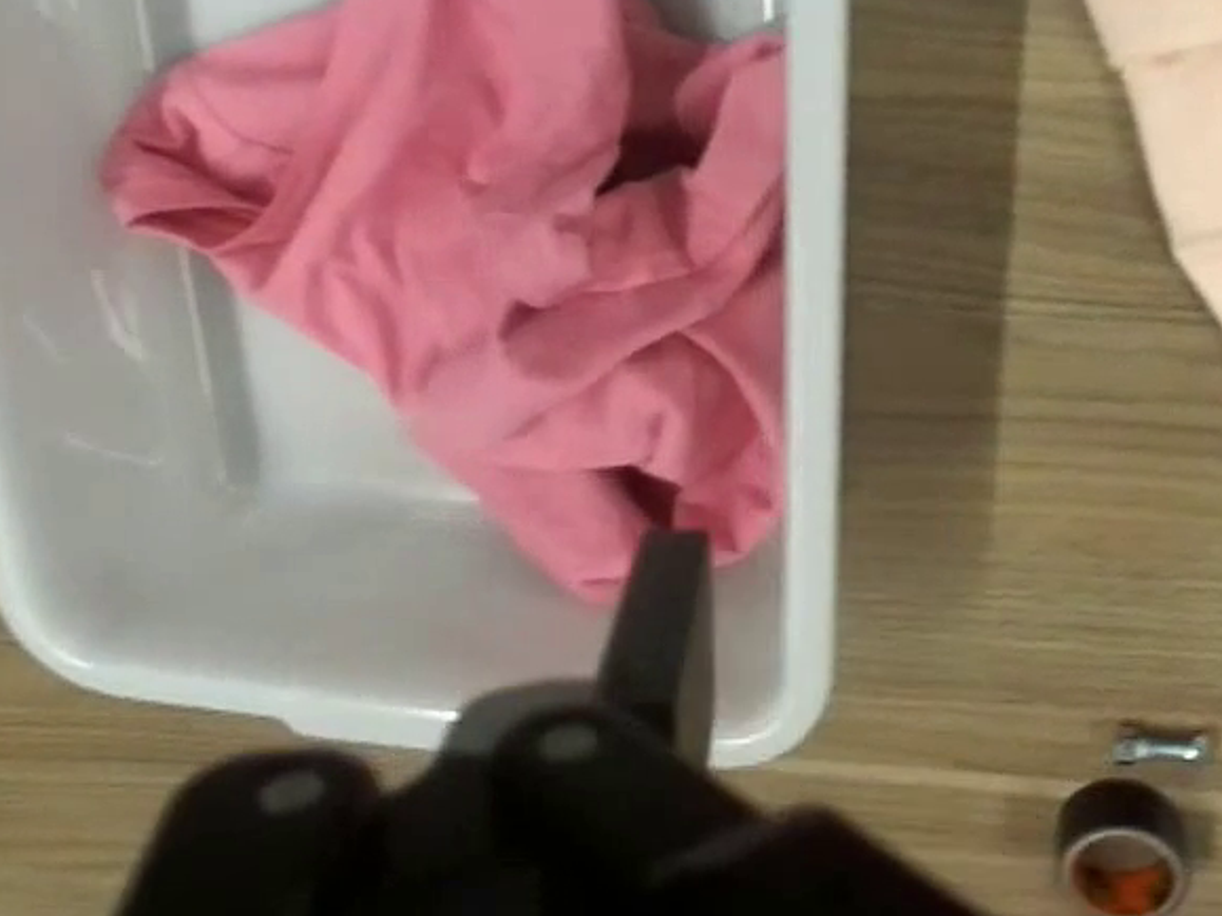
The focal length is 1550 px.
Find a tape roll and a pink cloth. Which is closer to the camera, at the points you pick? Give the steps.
Tape roll: pixel (1119, 822), depth ≈ 57.6 cm
Pink cloth: pixel (463, 167), depth ≈ 48.3 cm
Depths: 48.3 < 57.6
Closer: pink cloth
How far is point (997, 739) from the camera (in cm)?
59.4
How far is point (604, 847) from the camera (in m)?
0.102
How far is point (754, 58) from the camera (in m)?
0.459
